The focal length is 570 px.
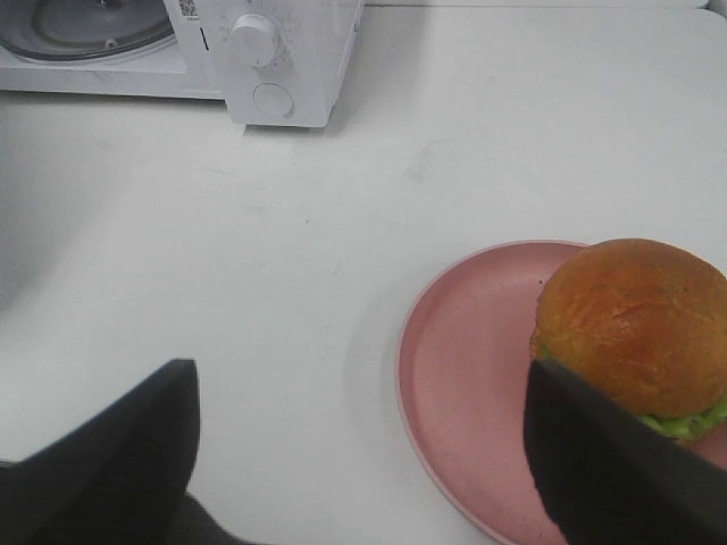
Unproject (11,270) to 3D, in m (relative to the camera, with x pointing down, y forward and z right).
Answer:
(0.017, 0.462, -0.284)

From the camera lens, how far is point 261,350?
1.314ft

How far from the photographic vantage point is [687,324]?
280mm

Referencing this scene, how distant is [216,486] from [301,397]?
7.2cm

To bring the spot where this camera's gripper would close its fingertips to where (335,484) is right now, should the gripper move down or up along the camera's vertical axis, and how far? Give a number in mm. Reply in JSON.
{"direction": "down", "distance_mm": 109}

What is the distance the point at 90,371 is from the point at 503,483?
284mm

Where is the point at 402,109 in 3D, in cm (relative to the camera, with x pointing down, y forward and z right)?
(-13.9, 56.0, 3.8)

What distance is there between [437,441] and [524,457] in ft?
0.167

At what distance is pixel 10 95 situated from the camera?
61.4cm

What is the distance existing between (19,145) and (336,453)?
1.458 feet

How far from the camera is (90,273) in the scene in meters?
0.455

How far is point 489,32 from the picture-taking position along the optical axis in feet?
2.085

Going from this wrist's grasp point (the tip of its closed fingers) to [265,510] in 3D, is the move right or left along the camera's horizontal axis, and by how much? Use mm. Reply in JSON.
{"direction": "left", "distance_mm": 58}

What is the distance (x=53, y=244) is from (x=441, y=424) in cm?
34.9

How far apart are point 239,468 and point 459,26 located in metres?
0.522

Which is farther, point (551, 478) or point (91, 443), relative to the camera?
point (551, 478)

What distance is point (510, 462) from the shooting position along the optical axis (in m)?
0.337

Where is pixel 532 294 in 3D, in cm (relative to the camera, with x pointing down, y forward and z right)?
(3.2, 40.7, 12.0)

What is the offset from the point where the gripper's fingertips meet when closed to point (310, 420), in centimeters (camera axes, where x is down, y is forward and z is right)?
(7.9, 24.6, -3.4)

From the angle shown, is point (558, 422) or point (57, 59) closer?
point (558, 422)

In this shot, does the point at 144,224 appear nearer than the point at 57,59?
Yes

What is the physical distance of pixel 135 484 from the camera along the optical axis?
0.088 meters

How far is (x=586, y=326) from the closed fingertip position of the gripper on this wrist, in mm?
208

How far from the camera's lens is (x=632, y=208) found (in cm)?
46.1

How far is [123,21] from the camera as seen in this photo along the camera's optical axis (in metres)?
0.595

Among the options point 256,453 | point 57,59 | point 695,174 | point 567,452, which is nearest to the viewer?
point 567,452

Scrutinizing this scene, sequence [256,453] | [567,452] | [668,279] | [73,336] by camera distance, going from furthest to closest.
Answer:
[73,336] → [256,453] → [668,279] → [567,452]
